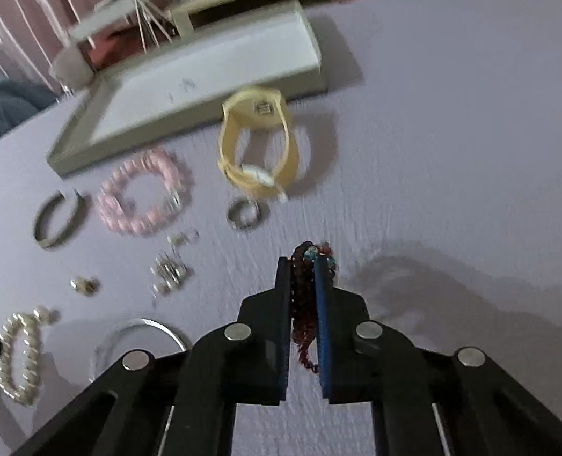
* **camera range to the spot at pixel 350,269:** 17 cm
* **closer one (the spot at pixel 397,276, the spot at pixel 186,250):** the spot at pixel 397,276
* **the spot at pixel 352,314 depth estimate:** 9 cm
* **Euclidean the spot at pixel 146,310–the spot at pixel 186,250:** 5 cm
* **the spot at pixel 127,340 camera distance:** 18 cm
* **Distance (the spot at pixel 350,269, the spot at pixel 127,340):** 14 cm
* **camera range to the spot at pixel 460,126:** 20 cm
